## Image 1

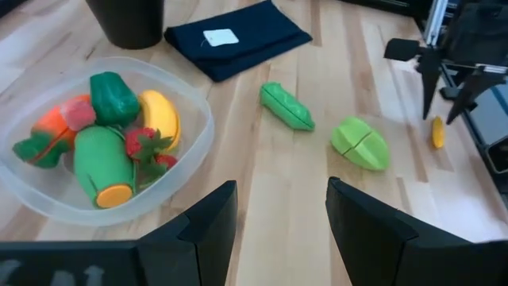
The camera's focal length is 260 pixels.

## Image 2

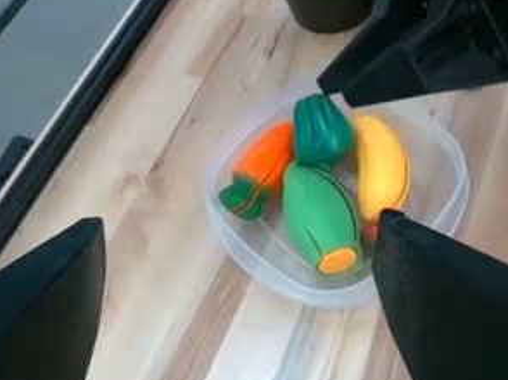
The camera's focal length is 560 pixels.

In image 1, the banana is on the left.
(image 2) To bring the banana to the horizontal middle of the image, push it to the left.
